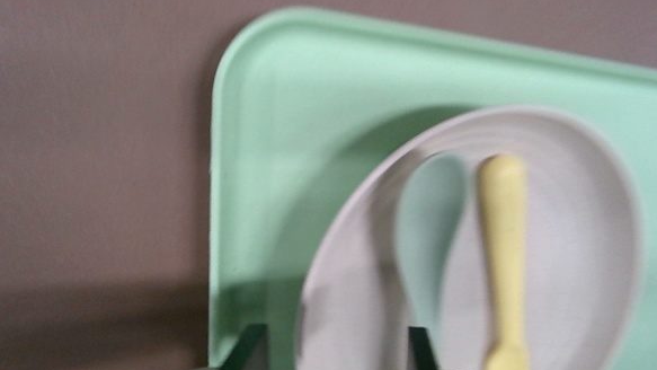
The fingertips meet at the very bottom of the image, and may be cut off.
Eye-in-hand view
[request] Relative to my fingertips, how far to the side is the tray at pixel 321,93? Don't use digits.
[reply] Seven millimetres to the left.
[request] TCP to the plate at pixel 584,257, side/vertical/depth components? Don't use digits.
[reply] One hundred thirty-six millimetres to the right, twenty-two millimetres up, eighty-seven millimetres forward.
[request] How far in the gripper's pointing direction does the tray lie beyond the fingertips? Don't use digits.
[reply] Twenty-four millimetres.
